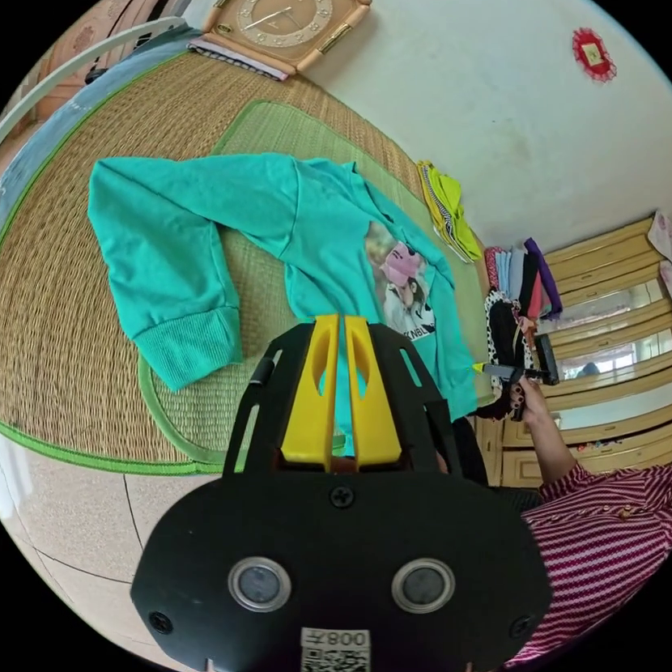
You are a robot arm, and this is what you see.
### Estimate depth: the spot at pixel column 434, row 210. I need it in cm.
66.4

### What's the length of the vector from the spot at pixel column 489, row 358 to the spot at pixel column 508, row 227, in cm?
86.7

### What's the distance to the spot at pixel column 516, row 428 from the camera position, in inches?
48.5

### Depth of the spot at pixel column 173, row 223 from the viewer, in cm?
19.2

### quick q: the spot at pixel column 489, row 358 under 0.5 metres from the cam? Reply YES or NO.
NO

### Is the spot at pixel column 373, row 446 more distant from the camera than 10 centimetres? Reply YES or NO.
NO

